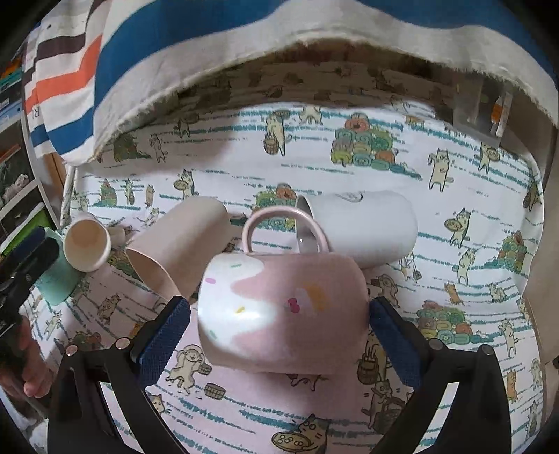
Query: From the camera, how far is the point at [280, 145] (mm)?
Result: 232
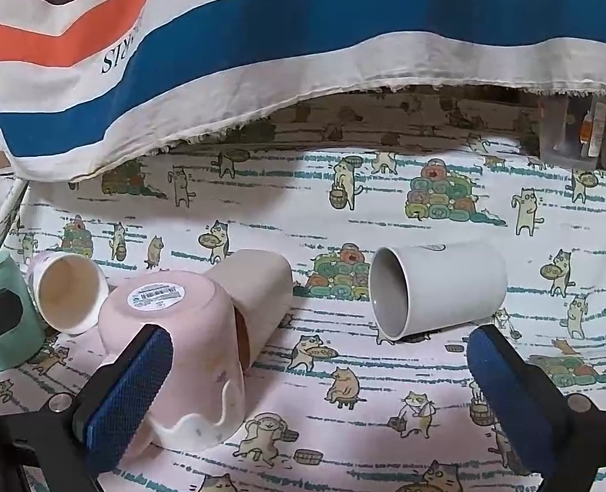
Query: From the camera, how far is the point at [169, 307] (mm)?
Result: 179
